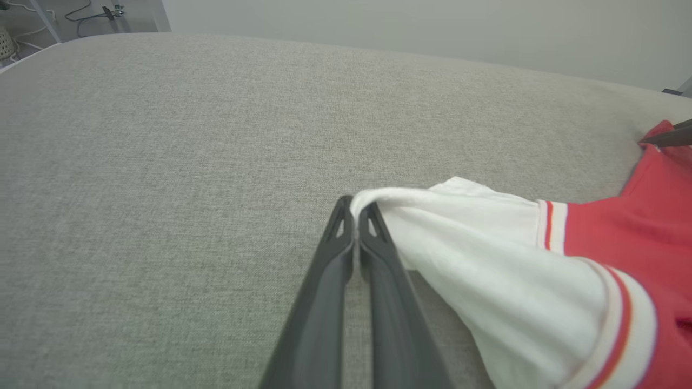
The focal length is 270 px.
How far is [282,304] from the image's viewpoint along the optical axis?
12.3 cm

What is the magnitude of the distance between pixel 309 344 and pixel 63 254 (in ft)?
0.501

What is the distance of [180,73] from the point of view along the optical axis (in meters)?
0.232

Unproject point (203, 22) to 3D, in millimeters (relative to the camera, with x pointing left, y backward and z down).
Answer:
(286, -516, -322)

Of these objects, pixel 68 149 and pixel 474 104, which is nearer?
pixel 68 149

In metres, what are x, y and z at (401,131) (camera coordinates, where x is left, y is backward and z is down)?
(-0.044, -0.209, -0.042)

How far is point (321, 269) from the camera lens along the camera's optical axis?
2.74 inches

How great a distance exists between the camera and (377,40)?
528 millimetres

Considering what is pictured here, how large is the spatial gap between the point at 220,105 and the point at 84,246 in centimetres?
12.6

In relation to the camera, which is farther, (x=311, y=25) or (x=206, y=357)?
(x=311, y=25)

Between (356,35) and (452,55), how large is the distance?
20.6 cm

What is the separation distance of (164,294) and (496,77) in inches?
14.52

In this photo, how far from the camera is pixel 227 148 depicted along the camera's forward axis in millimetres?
178

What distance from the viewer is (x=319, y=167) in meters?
0.175

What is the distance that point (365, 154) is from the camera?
0.615ft

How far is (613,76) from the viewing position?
57.7 cm

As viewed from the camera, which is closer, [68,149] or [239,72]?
[68,149]

